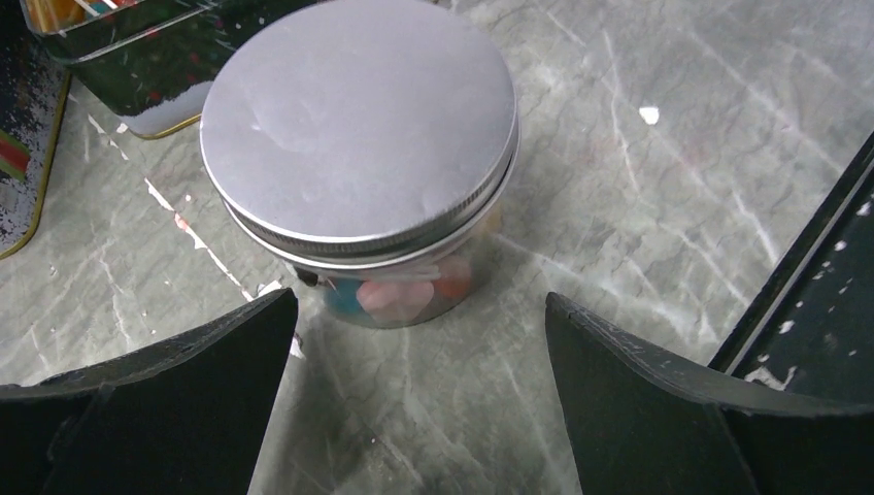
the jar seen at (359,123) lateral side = left
